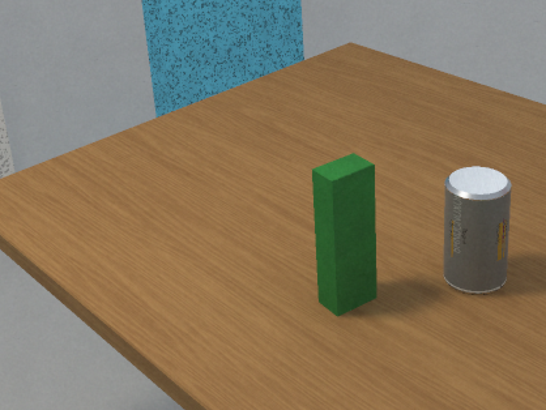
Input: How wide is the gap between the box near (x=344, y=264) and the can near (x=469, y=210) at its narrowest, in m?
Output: 0.08 meters.
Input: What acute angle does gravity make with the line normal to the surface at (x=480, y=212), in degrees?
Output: 90 deg.
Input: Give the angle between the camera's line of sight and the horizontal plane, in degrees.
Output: 30 deg.
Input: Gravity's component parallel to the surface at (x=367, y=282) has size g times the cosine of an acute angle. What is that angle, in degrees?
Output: 0 deg.
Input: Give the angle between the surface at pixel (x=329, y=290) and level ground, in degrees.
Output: 90 deg.
